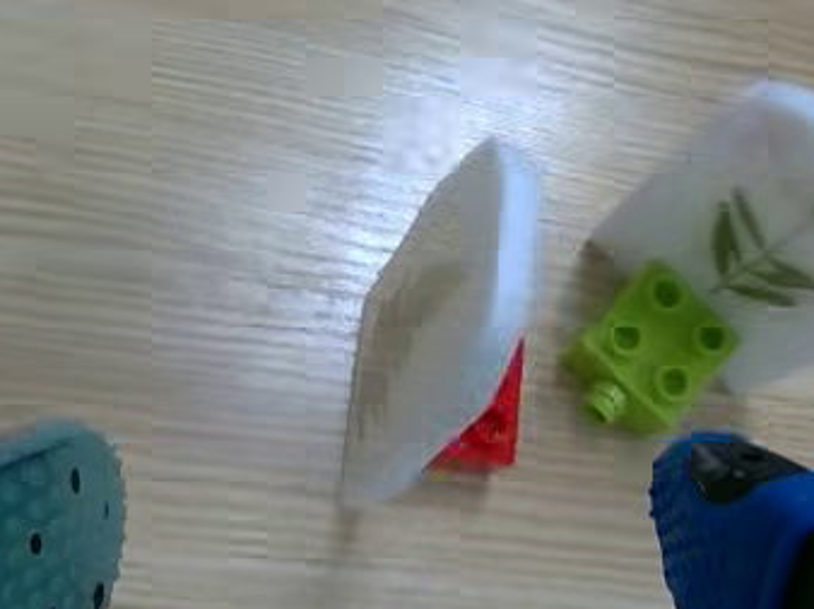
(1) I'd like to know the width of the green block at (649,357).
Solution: 4.1 centimeters.
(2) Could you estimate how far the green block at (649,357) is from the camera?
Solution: 24.4 centimeters.
